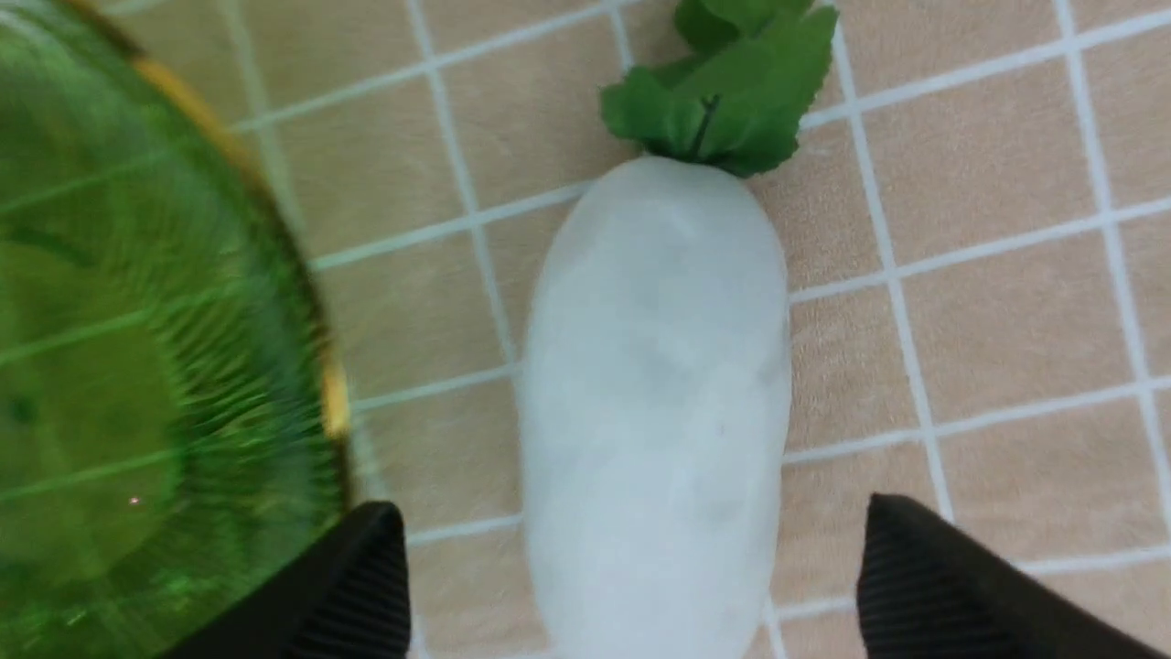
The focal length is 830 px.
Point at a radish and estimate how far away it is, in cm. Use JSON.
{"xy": [656, 372], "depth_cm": 14.5}
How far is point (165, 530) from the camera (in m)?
0.228
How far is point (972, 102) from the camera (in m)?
0.175
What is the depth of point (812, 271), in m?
0.186
